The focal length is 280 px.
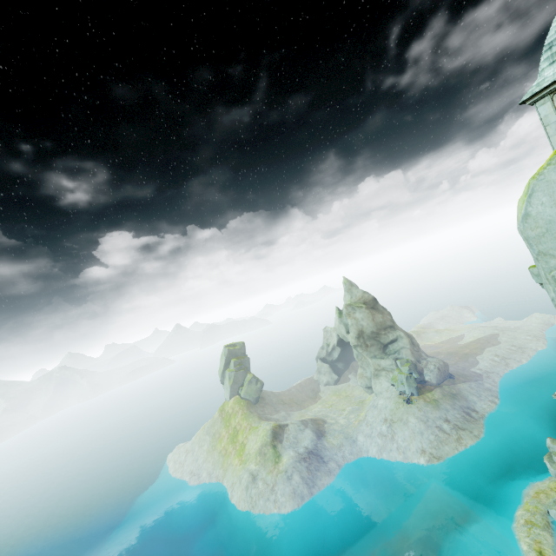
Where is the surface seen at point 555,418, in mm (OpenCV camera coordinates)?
(52480, 26528, 52562)

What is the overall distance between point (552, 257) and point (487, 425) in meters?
65.1

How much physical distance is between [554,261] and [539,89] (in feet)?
69.0

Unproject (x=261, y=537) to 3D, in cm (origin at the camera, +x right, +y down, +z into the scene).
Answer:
(-287, 4393, 4709)

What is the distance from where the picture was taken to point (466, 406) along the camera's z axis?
56000mm

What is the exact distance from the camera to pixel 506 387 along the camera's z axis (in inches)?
2431

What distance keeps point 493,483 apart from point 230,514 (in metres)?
46.2

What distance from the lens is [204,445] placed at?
72625 millimetres

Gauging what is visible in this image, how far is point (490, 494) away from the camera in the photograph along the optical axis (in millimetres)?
41156

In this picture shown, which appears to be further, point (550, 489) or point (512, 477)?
point (512, 477)

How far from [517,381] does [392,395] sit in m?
30.0

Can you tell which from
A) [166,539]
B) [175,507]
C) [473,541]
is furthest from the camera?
[175,507]

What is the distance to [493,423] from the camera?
52.1 meters

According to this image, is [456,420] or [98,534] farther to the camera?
[98,534]

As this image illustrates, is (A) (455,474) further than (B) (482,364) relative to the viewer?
No

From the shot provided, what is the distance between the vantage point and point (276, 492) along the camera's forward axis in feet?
166

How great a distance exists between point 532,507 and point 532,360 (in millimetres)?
46045

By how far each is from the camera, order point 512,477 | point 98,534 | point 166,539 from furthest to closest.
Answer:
point 98,534 > point 166,539 > point 512,477

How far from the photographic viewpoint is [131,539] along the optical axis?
5956cm

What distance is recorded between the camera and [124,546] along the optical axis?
58.5 meters

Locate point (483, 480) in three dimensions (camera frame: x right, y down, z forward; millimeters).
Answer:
(32149, 31741, 43500)

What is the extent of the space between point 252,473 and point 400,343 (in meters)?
44.1

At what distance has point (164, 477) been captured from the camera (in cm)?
7412
